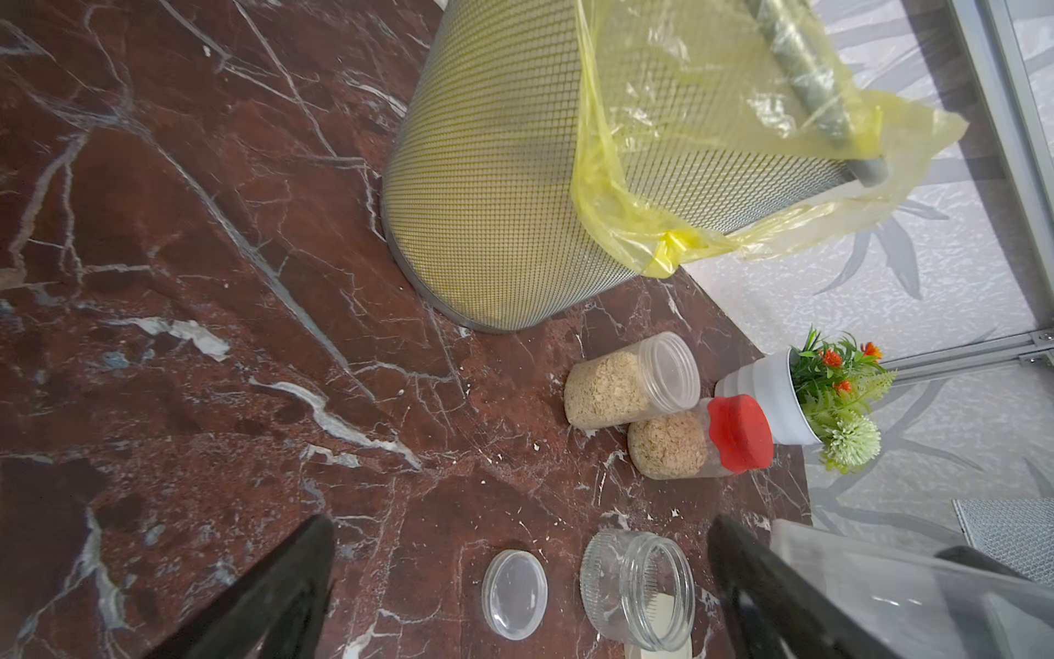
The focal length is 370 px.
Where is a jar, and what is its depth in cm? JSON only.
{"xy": [638, 383], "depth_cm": 31.8}
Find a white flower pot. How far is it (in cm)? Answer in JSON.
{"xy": [763, 378], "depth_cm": 52.6}
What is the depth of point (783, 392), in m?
0.496
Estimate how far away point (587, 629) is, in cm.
32.6
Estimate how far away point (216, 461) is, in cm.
21.4
